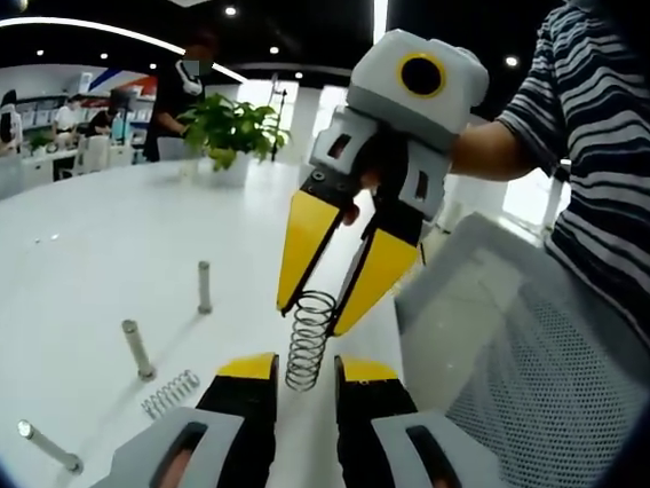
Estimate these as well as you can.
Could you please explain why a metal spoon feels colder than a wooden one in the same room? Metal conducts heat away from your hand faster than wood does, so it feels colder.
Between the spot @ column 230, row 130 and the point at column 175, row 265, which is nearer the lens? Of the point at column 175, row 265 and the spot @ column 230, row 130, the lower depth value goes to the point at column 175, row 265.
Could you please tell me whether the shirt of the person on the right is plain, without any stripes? No, the shirt has stripes on it.
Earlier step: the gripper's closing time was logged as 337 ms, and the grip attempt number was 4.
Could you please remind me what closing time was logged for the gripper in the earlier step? 337 ms
How far off is the point at column 314, row 406 from whoever took this picture? The point at column 314, row 406 sits 6.3 inches from the camera.
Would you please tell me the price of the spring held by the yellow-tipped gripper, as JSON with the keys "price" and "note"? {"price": null, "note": "The price can't be told from the photo."}
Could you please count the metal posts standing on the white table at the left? Three metal posts.
